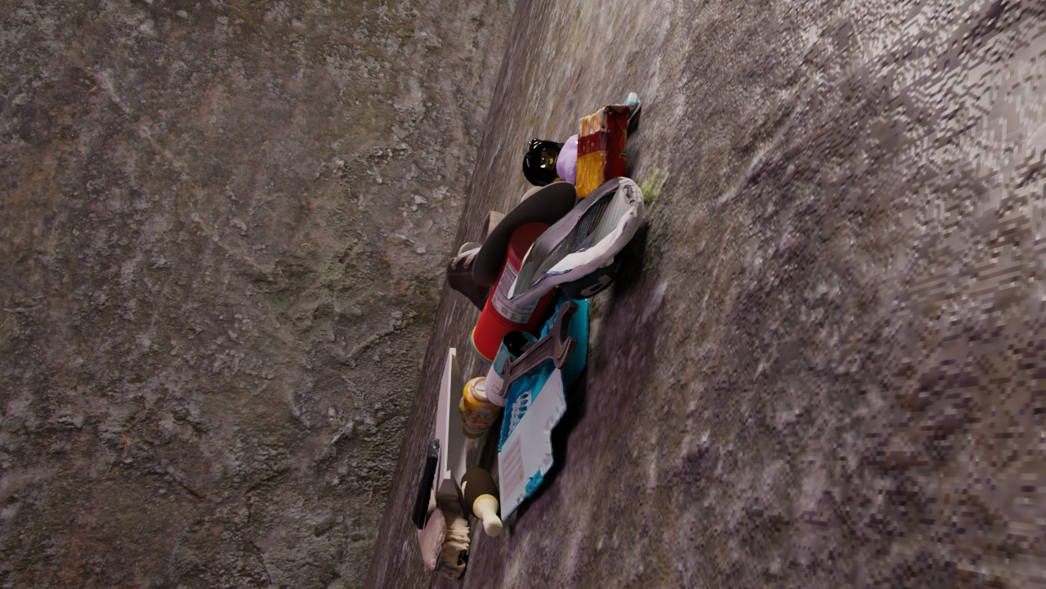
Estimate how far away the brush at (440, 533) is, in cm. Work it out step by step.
Opposite edges: (450, 497), (450, 579)
Actual size across the view ≈ 13.0 cm
Size in pixels = 579 - 497 = 82 px
Focal length ≈ 750 px
Distance from the camera = focal length × actual size / size in pixels = 750 × 13.0 / 82 = 118.9 cm
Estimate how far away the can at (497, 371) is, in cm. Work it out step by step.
Opposite edges: (524, 331), (489, 401)
Actual size across the view ≈ 10.2 cm
Size in pixels = √((524 - 489)² + (401 - 331)²) = 78 px
Distance from the camera = focal length × actual size / size in pixels = 750 × 10.2 / 78 = 98.1 cm
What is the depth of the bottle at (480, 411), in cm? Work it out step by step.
Opposite edges: (478, 376), (478, 438)
Actual size across the view ≈ 9.4 cm
Size in pixels = 438 - 376 = 62 px
Distance from the camera = focal length × actual size / size in pixels = 750 × 9.4 / 62 = 113.7 cm
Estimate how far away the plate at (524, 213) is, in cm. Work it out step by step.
Opposite edges: (472, 278), (570, 184)
Actual size across the view ≈ 17.7 cm
Size in pixels = √((570 - 472)² + (278 - 184)²) = 136 px
Distance from the camera = focal length × actual size / size in pixels = 750 × 17.7 / 136 = 97.6 cm
